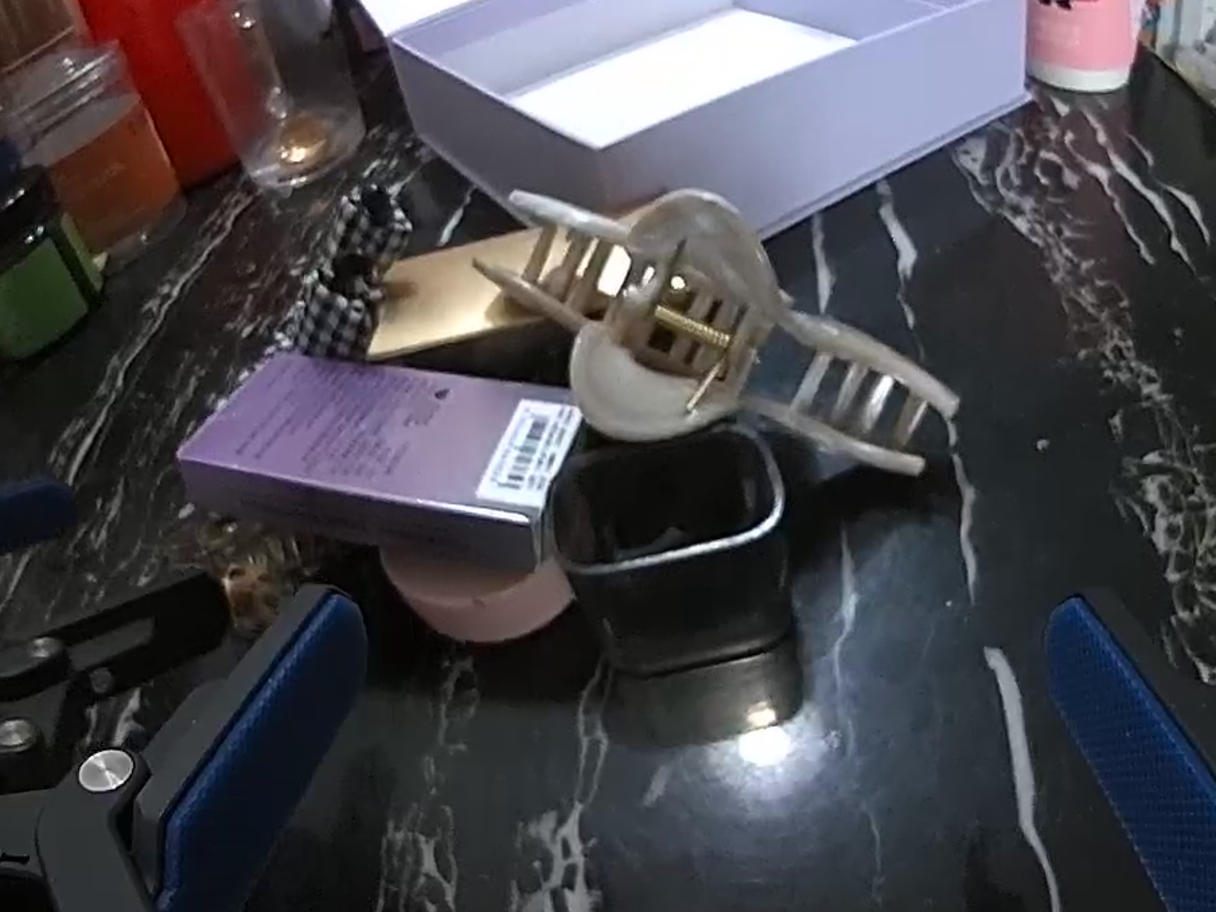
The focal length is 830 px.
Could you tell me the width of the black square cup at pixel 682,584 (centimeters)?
4.0
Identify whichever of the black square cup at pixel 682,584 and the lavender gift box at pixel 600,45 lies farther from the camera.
lavender gift box
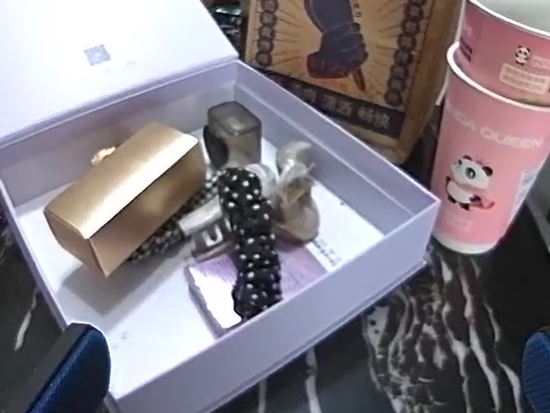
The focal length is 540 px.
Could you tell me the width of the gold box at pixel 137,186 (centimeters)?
5.7
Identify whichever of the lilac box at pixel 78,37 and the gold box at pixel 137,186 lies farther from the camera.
lilac box
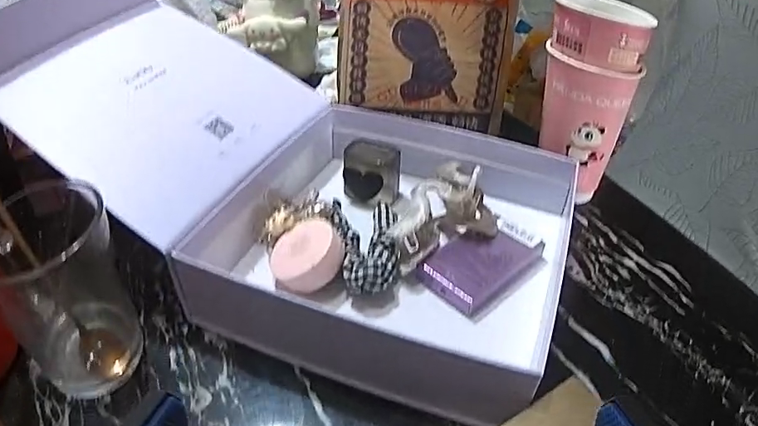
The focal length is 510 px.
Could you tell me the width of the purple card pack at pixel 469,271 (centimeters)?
5.3
